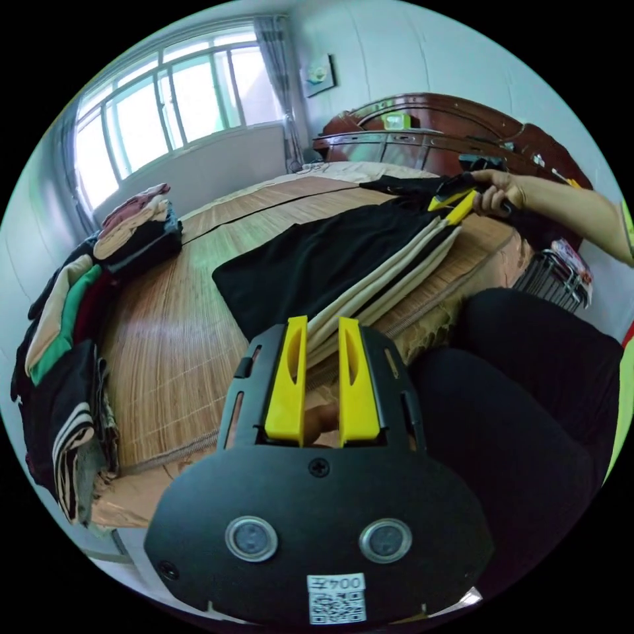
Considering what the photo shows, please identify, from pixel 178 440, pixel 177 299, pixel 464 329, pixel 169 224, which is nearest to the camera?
pixel 178 440

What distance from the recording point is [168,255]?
651mm

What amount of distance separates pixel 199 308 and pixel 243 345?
18.9 centimetres

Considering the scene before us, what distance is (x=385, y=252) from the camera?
1.278 ft

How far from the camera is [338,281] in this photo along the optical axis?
34.1 cm

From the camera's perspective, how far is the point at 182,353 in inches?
11.74

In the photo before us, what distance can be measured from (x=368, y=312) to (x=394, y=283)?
80mm

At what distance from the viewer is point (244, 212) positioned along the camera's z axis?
836mm

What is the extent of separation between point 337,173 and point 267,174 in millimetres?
1528

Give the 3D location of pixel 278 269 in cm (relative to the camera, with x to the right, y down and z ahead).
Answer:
(-8.9, -12.0, 39.4)

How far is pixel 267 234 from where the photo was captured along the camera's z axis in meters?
0.580

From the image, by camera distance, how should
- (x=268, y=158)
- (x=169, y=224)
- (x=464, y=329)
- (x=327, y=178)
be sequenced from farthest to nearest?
(x=268, y=158)
(x=327, y=178)
(x=169, y=224)
(x=464, y=329)

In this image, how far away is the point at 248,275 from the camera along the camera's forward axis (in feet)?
1.296

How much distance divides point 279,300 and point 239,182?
2797mm

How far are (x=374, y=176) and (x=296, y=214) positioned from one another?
3.068 feet

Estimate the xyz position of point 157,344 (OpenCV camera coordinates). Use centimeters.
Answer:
(-36.3, 4.7, 32.3)

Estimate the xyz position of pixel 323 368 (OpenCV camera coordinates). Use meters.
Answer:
(0.007, 0.060, 0.243)

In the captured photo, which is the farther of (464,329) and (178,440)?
(464,329)

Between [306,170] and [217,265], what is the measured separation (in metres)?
1.934

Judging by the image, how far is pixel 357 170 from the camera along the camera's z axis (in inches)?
49.29

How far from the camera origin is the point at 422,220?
1.470ft

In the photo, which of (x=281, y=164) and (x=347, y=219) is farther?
(x=281, y=164)

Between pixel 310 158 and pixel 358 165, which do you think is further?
pixel 310 158
